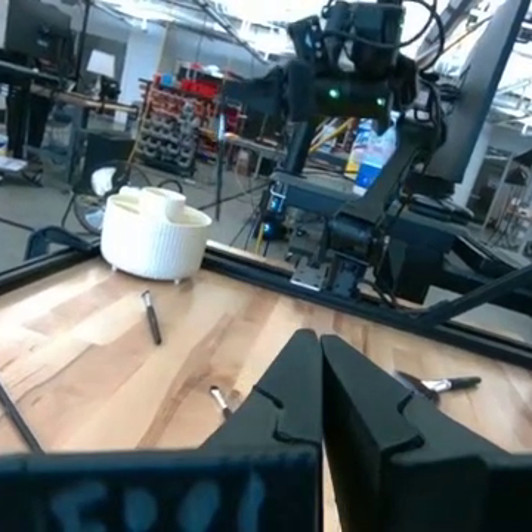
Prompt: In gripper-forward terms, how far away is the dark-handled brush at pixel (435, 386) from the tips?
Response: 0.283 m

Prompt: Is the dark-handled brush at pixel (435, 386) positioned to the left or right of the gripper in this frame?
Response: right

